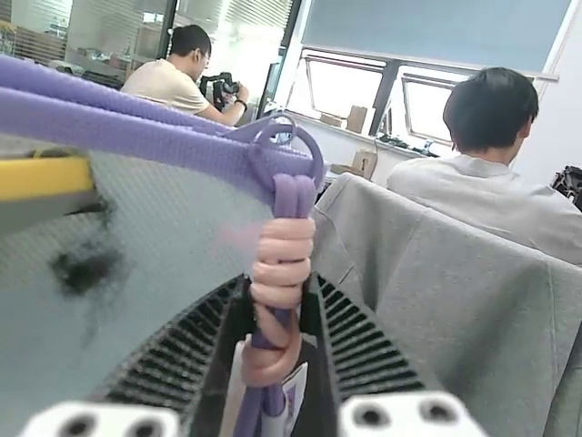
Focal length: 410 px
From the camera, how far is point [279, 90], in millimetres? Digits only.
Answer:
4104
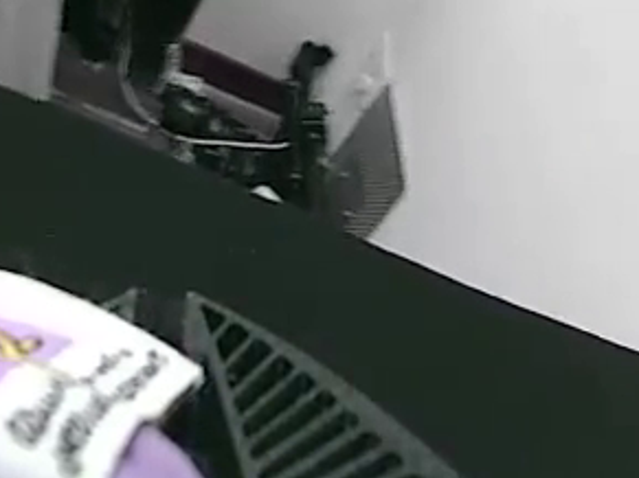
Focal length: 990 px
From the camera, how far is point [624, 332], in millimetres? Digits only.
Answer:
944
